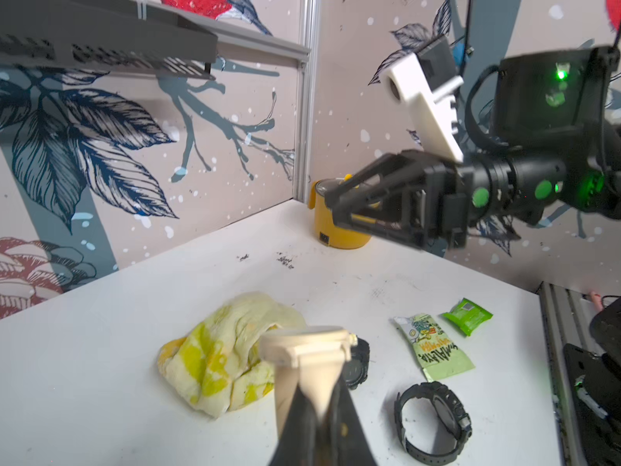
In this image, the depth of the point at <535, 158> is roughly 21.8 cm.
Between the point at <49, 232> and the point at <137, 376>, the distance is 29.3 cm.
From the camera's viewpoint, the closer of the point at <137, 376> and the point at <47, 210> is the point at <137, 376>.
